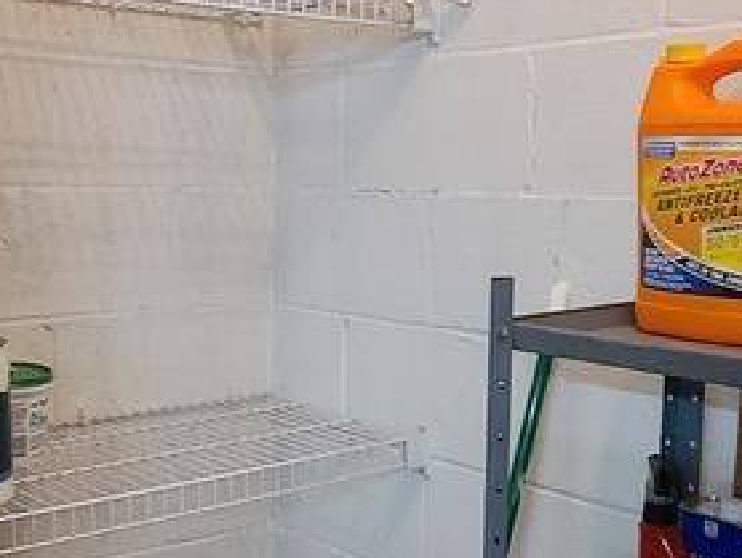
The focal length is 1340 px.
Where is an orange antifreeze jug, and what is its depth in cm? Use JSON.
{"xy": [729, 196], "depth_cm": 119.6}
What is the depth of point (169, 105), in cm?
195.9
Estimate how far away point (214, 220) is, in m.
2.04
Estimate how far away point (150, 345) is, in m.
1.98
